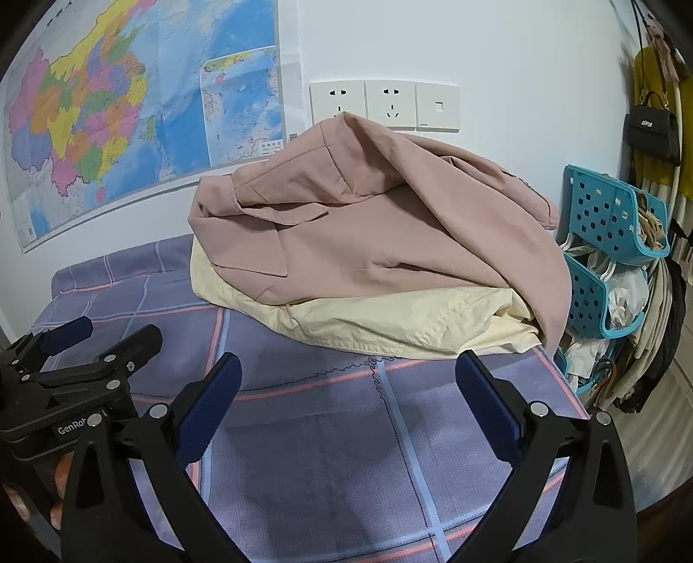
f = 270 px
From this vantage point, how far off is the point at (x=250, y=380)?
=> 10.3 inches
Along the viewing direction, how far away is the point at (x=270, y=487)?
=> 6.4 inches
Which sits further from the lens, the pink jacket @ (x=368, y=243) or the yellow garment @ (x=390, y=320)?
=> the pink jacket
The yellow garment @ (x=390, y=320) from the pink jacket @ (x=368, y=243), distance?
=> 3.4 inches
